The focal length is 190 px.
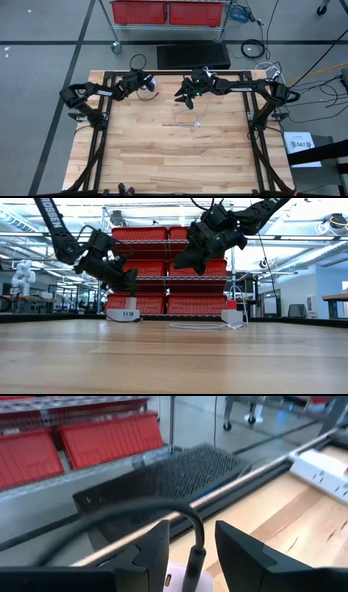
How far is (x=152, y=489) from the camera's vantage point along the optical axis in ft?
1.870

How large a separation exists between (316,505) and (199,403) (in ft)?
11.954

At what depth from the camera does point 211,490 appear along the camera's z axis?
57.6 centimetres

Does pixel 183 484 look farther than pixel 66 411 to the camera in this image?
No

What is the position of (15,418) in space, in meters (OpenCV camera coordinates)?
(-0.684, -0.324, 0.816)

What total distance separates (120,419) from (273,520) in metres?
1.006

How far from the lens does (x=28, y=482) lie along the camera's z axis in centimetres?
85.8

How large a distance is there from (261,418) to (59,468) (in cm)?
294.5

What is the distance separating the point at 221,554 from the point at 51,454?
1.027m

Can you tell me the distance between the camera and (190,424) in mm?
2618

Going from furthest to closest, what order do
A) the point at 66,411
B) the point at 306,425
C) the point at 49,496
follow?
the point at 306,425 > the point at 49,496 > the point at 66,411

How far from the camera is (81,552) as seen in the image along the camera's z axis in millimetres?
1035

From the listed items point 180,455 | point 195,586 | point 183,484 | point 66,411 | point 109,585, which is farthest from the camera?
point 66,411

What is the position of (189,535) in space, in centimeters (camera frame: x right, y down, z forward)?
(2.1, 5.5, 25.0)

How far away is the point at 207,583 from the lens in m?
0.195

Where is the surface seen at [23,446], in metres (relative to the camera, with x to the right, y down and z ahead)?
(-0.670, -0.211, 0.837)

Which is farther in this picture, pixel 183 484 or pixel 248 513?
pixel 183 484

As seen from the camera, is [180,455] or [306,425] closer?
[180,455]

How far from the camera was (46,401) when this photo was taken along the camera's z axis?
726mm

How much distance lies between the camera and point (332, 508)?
304 mm

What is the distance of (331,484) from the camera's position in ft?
1.054

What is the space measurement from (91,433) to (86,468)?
0.186m

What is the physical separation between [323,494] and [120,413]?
40.71 inches
